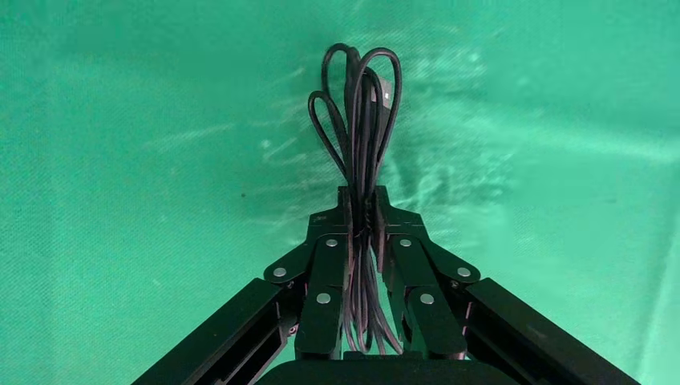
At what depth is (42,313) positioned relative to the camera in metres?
0.166

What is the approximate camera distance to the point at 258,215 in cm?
17.2

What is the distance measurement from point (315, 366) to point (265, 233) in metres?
0.115

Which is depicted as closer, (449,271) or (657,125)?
(449,271)

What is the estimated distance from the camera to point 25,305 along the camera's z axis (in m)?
0.165

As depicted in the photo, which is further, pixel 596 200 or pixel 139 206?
pixel 596 200

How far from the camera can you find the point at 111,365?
6.89 inches

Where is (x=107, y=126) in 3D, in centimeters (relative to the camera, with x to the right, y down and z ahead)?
(-10.6, -3.2, 15.6)

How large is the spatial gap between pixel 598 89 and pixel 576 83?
1.4 centimetres

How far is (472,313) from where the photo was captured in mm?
92

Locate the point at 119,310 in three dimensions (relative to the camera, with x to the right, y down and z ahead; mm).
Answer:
(-110, 56, 171)

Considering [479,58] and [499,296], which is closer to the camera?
[499,296]

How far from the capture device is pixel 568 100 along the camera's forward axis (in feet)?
0.594

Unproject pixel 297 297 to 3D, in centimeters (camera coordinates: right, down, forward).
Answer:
(-1.3, 3.0, 10.2)

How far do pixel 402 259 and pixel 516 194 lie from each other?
113 millimetres

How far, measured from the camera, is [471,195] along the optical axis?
0.598 feet

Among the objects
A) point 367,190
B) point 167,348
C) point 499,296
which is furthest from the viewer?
point 167,348

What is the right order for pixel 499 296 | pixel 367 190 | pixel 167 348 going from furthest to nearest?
pixel 167 348 → pixel 367 190 → pixel 499 296

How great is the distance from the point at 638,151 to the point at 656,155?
1.2cm

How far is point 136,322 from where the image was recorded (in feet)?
0.567

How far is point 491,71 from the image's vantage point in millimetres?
173

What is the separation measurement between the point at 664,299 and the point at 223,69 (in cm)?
28.2
